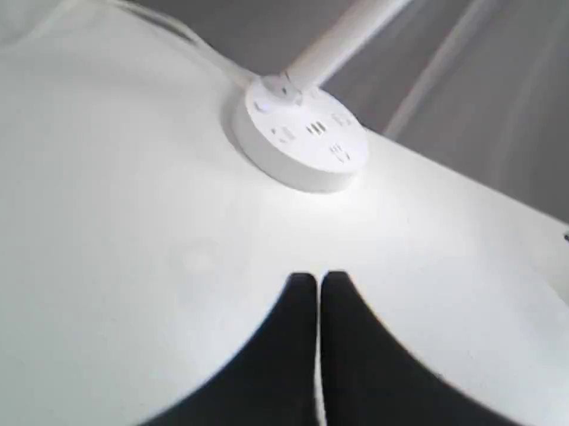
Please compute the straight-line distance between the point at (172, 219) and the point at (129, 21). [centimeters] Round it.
26 cm.
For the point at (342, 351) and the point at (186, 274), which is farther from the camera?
The point at (186, 274).
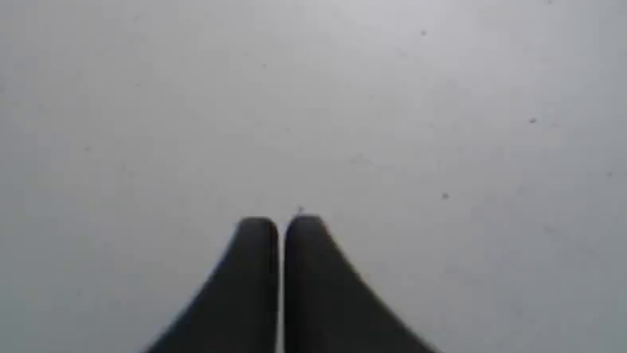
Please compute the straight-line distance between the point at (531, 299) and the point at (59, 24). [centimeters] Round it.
13 cm.
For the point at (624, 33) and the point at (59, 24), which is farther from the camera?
The point at (59, 24).
